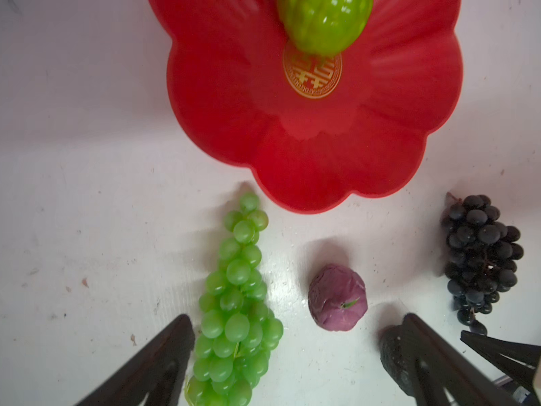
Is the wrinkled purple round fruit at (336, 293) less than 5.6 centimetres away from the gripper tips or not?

no

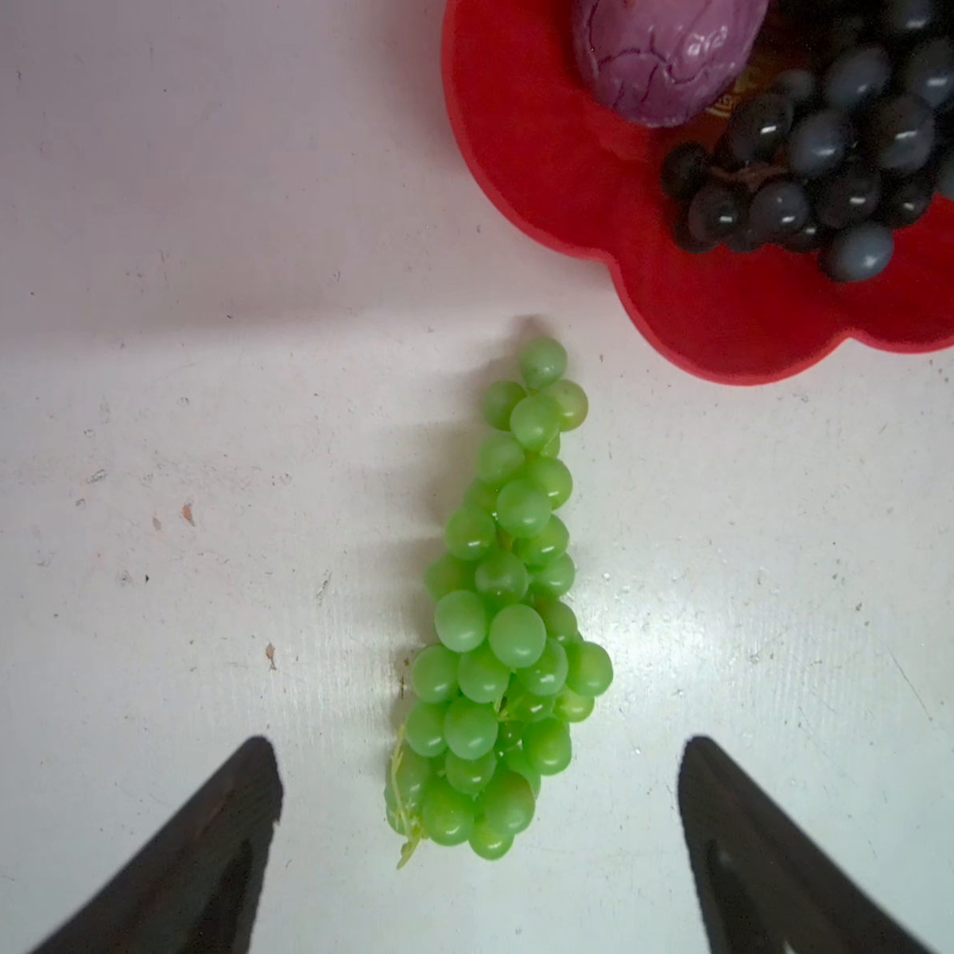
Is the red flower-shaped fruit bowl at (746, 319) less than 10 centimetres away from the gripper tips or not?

no

